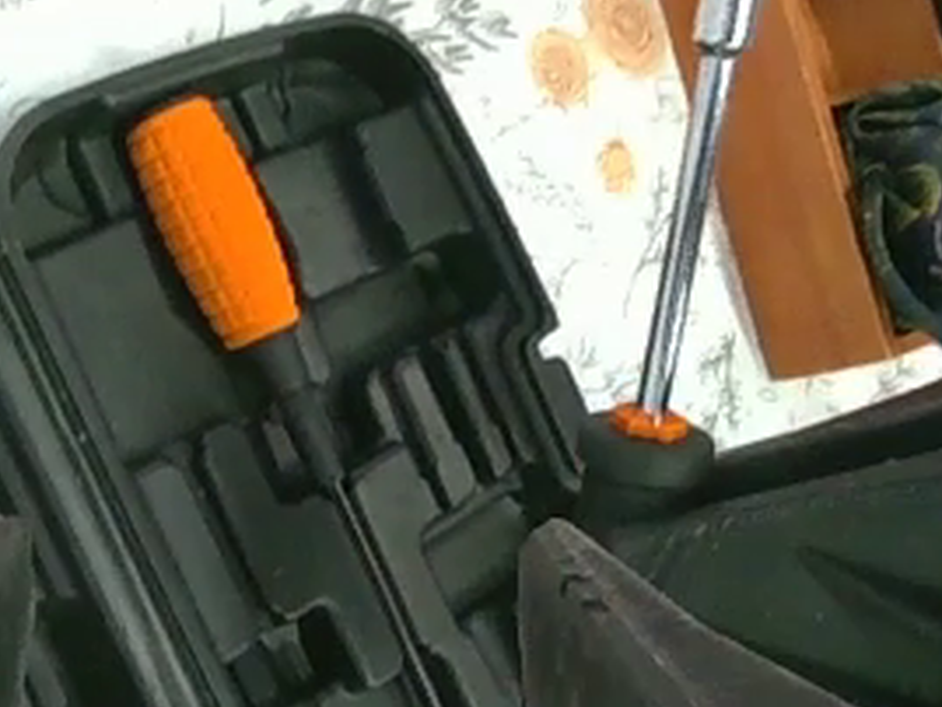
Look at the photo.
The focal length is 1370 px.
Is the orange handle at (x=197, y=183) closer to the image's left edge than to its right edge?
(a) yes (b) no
a
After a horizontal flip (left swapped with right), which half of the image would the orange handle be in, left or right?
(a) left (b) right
b
